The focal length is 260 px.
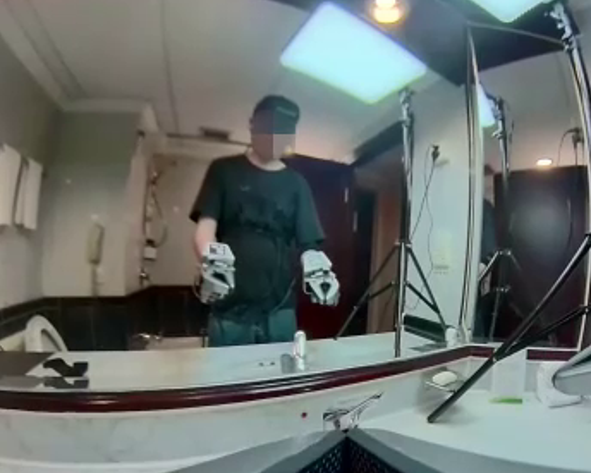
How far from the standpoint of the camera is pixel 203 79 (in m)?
1.54

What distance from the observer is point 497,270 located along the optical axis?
76.1 cm

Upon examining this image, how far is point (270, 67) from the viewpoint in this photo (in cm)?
146.1

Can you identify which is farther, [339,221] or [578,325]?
[339,221]

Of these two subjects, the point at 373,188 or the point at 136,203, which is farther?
the point at 373,188

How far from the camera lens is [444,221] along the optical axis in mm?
989

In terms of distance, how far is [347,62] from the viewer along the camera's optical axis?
2.683ft

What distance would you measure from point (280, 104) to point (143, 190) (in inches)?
54.01

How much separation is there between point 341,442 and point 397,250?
2.740 feet

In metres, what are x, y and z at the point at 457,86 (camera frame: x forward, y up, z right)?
(0.999, 0.716, 0.683)

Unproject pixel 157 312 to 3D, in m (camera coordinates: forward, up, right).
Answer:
(1.979, -0.562, -1.139)

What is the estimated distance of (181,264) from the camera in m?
2.08

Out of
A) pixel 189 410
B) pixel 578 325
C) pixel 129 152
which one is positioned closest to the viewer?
pixel 189 410

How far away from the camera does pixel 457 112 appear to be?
3.238 ft

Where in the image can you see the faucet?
[353, 413]

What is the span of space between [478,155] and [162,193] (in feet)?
6.93

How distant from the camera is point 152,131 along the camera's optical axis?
1.74 m

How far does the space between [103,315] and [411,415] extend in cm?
178.5
